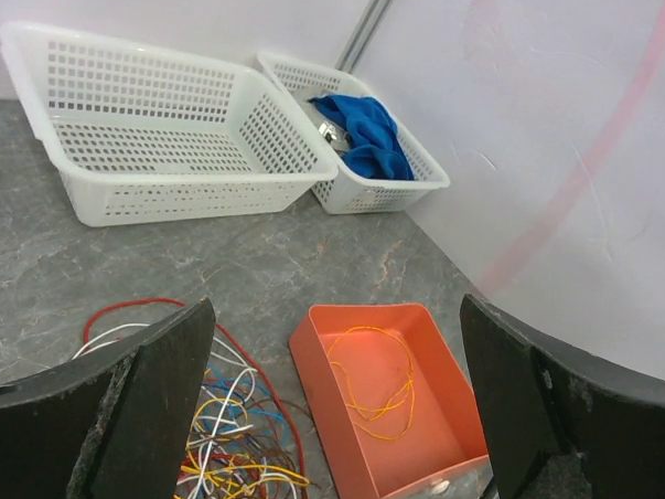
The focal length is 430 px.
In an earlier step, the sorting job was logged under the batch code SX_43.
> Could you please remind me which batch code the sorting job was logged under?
SX_43
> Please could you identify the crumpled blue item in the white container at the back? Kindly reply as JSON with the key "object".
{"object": "cloth"}
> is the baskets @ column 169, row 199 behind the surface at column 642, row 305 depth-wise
no
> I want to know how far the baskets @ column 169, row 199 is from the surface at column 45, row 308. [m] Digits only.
0.157
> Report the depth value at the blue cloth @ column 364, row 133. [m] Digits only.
0.715
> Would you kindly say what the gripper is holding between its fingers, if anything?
The gripper is not holding anything between its fingers.
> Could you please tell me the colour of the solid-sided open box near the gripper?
Orange
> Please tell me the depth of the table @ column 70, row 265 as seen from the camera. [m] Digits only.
0.429
